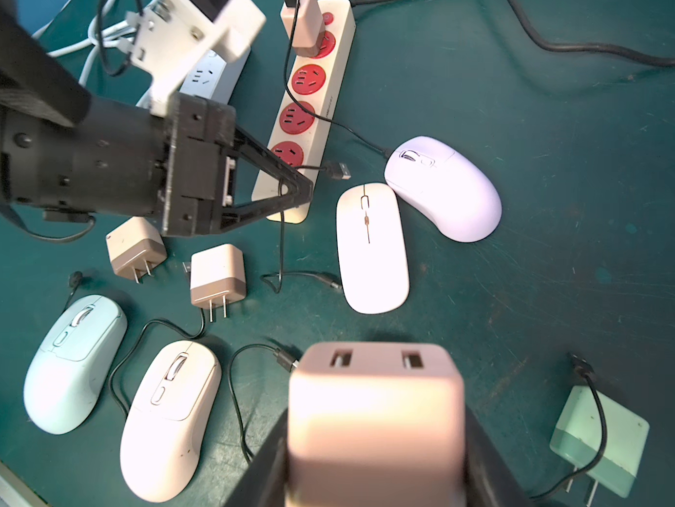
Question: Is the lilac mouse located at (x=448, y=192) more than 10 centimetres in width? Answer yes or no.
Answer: no

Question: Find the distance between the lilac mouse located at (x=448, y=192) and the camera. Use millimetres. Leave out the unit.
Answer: 280

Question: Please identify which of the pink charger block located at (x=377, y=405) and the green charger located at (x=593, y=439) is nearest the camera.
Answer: pink charger block

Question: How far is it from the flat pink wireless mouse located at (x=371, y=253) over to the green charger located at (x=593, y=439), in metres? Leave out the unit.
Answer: 0.193

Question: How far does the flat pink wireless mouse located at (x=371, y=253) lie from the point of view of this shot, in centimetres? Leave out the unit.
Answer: 28.0

